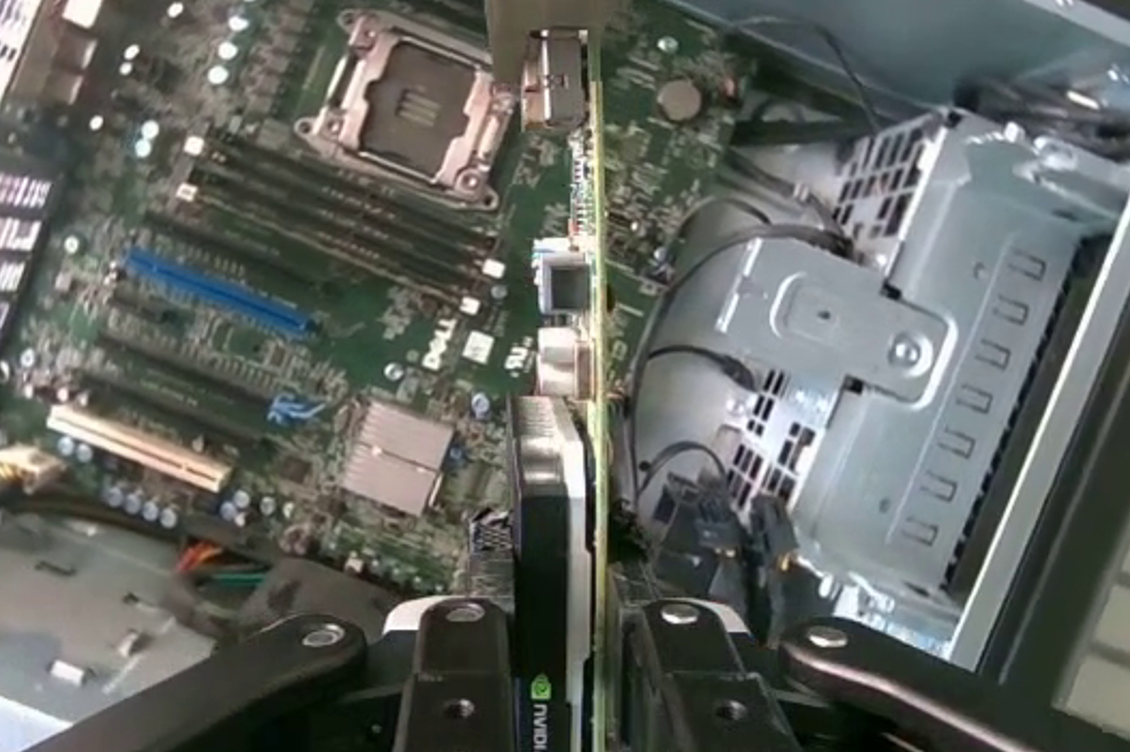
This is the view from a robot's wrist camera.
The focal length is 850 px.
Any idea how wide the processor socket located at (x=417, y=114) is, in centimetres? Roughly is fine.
Maybe 8 centimetres.

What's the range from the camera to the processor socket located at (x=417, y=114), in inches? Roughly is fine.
16 inches from the camera.

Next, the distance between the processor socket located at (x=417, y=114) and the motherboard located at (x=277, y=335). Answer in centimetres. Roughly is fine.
I get 12 centimetres.

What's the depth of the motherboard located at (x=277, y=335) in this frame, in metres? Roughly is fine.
It's roughly 0.40 metres from the lens.

